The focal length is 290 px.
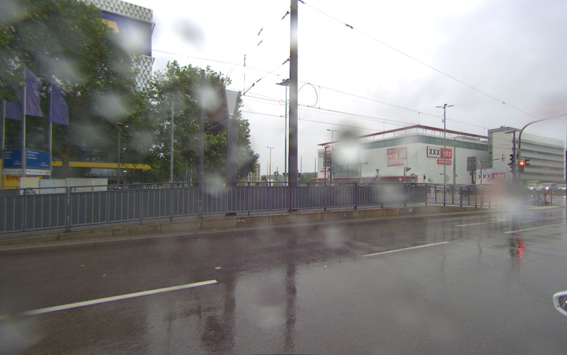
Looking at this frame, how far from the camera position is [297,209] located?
9.47 meters

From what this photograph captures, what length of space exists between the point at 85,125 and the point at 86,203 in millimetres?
32573

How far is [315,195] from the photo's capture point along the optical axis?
9.79 meters

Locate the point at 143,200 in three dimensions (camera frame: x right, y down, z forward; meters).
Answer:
(-3.47, 0.49, 7.09)

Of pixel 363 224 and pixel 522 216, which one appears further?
pixel 522 216

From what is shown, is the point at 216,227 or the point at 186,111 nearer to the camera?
the point at 216,227

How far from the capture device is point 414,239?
12.5 meters

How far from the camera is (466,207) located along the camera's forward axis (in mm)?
14470

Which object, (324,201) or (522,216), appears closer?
(324,201)

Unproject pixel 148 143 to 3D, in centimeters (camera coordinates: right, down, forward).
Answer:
(-1645, -420, 3475)

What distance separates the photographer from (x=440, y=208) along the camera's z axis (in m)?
13.5

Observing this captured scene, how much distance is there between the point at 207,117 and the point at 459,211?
11.7 meters

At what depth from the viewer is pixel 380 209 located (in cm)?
1126

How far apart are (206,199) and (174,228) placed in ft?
3.56

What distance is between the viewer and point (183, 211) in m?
7.54

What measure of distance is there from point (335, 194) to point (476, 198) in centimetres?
968

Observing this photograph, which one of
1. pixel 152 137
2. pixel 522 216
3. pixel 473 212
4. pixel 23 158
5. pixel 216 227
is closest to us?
pixel 216 227

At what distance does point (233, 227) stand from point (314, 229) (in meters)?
2.58

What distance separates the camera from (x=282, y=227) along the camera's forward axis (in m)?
8.49

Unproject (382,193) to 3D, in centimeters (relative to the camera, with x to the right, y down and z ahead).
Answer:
(385, 50, 1154)

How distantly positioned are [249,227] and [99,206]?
11.8 ft

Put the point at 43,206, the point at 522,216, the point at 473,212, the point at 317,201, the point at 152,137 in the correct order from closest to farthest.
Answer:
1. the point at 43,206
2. the point at 317,201
3. the point at 473,212
4. the point at 522,216
5. the point at 152,137

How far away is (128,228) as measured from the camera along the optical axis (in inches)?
267
